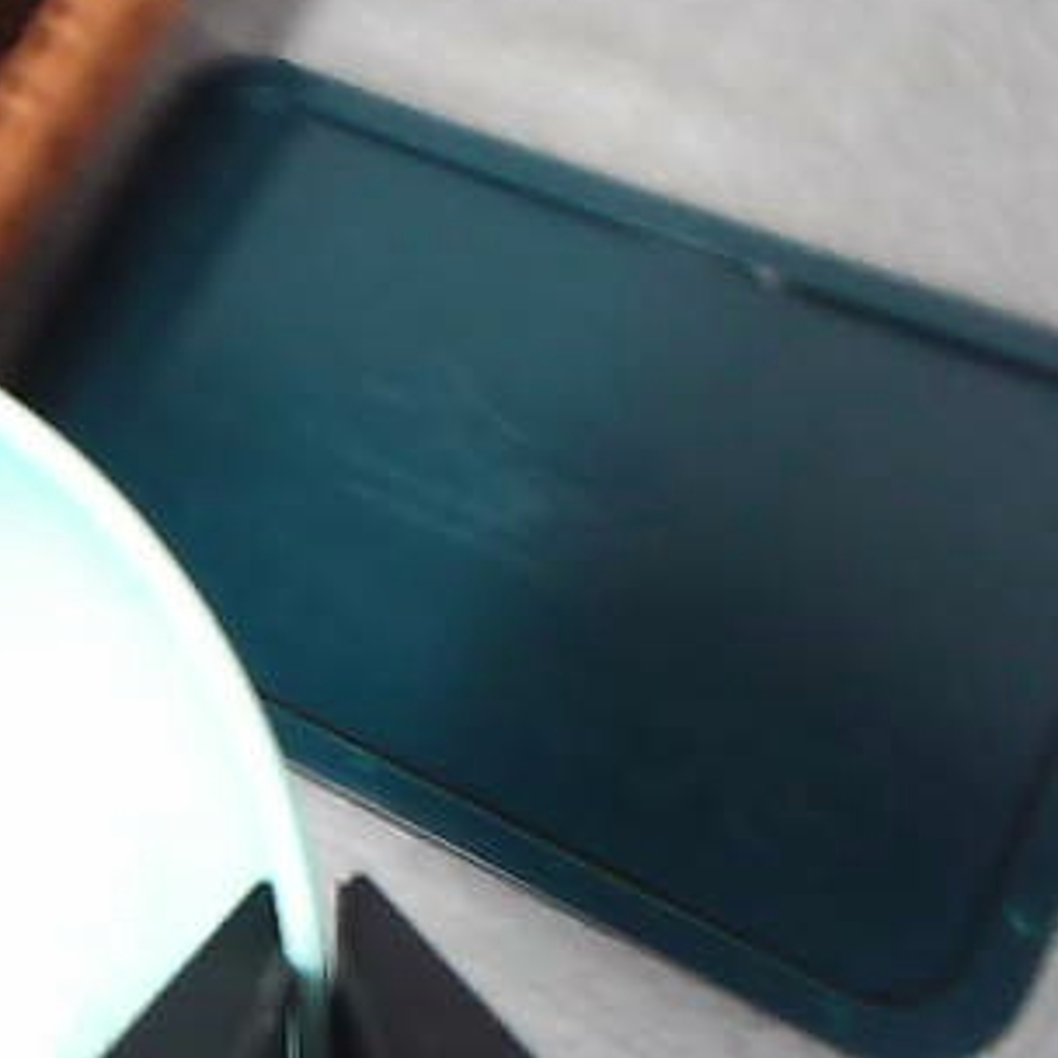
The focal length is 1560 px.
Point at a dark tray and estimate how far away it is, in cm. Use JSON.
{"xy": [722, 575], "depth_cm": 35.1}
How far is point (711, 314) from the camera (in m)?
0.37
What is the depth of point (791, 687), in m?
0.34
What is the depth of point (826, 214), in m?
0.38
